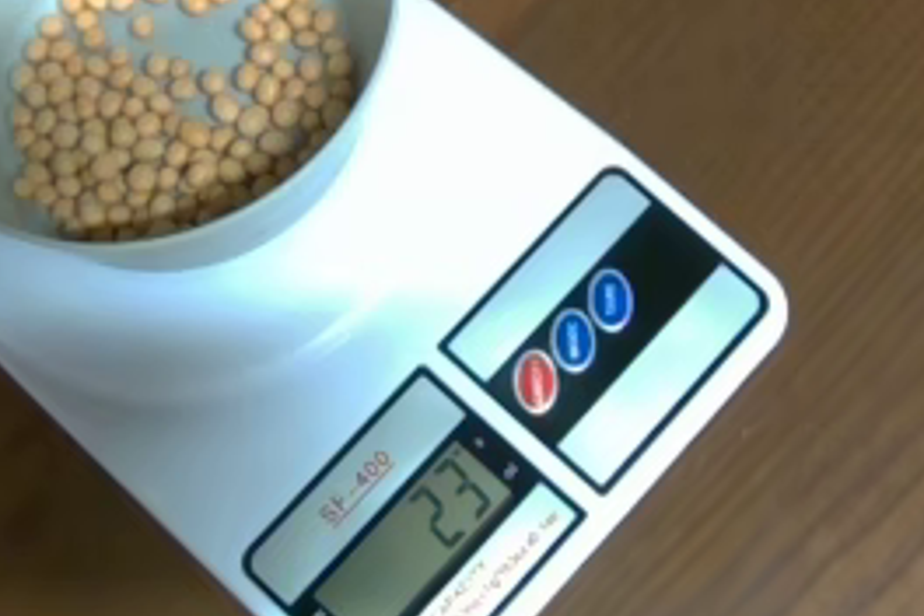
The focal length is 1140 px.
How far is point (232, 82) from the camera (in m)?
0.285
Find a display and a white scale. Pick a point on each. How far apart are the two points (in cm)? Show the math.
Display: pixel (446, 509), depth ≈ 28.1 cm
White scale: pixel (393, 400), depth ≈ 28.6 cm
Difference in the image plane ≈ 3.0 cm
Depth difference = 28.6 - 28.1 = 0.5 cm
Distance = sqrt(difference in the image plane^2 + depth difference^2) = sqrt(3.0^2 + 0.5^2) = 3.0 cm
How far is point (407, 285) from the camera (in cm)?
29.2
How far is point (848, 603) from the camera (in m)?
0.284
